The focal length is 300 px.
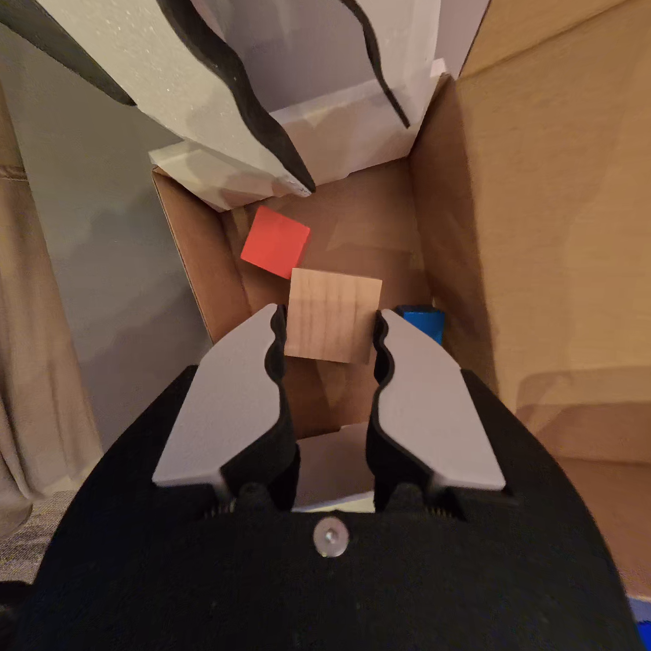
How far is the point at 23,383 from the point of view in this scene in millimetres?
189

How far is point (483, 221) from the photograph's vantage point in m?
0.106

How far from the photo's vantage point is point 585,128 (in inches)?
3.48

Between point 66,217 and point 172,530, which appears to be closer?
point 172,530

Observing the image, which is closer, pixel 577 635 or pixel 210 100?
pixel 577 635

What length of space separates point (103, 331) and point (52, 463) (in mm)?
122

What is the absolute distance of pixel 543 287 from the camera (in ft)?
0.340

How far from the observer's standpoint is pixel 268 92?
148mm

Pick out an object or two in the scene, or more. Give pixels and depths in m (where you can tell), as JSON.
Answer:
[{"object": "wooden cube", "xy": [334, 317], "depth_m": 0.130}, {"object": "red cube", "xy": [275, 241], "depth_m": 0.136}, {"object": "blue cube", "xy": [424, 321]}, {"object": "mailer box", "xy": [454, 218], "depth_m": 0.120}]

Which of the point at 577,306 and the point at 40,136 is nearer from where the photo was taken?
the point at 577,306

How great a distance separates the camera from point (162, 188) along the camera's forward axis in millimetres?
110

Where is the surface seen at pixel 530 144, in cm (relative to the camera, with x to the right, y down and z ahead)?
(6.5, -5.7, 9.5)

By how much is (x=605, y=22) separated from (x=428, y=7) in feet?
0.176

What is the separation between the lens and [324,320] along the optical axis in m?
0.130

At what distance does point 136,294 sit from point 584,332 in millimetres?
208

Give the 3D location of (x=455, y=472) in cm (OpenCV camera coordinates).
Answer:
(2.8, 3.2, 6.2)

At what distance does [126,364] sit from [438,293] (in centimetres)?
18.2

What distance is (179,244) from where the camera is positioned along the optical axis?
11.3 cm
